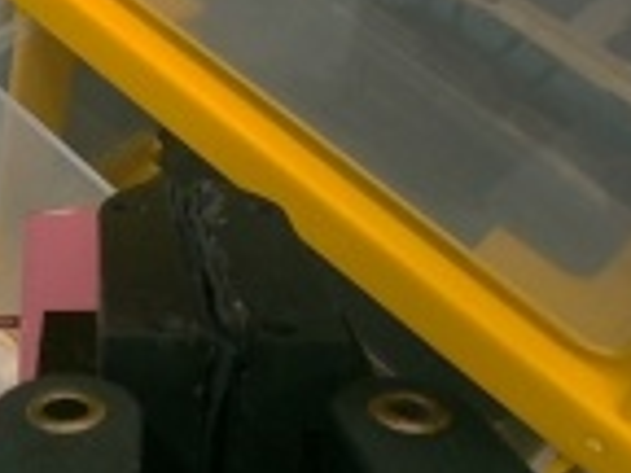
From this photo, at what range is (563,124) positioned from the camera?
12.7cm

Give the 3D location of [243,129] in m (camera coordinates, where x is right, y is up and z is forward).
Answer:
(-0.012, 0.018, 0.156)

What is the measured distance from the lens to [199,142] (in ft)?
0.53

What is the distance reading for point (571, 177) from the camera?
13.1 cm

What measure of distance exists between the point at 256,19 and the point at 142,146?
46 millimetres

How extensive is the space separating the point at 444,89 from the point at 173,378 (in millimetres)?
71

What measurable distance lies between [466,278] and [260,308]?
0.07 m

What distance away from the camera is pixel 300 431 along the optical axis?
8.1 cm

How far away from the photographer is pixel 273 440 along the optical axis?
81 mm

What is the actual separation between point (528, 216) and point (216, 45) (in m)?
0.06

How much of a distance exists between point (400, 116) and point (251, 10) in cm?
2.8

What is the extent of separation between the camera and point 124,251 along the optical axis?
0.09 meters

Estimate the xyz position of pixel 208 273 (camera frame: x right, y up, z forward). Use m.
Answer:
(-0.010, -0.004, 0.091)

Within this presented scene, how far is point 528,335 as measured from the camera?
0.15m

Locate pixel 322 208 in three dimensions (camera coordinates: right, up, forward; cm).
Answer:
(0.0, 0.5, 15.3)

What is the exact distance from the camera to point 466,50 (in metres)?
0.13

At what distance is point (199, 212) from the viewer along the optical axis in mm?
109
